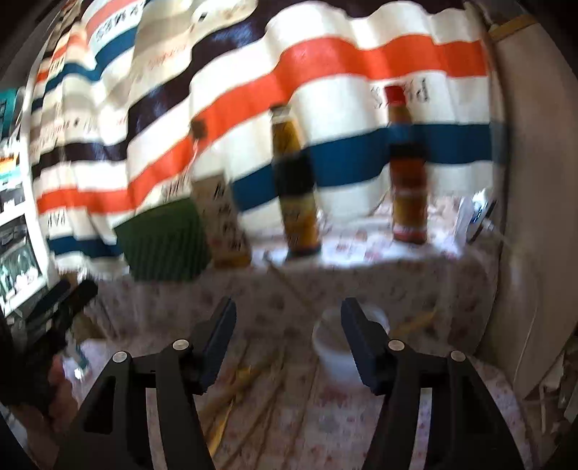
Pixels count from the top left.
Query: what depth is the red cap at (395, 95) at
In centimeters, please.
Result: about 24.7 centimeters
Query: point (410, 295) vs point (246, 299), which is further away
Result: point (246, 299)
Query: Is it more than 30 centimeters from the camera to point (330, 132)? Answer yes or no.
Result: no
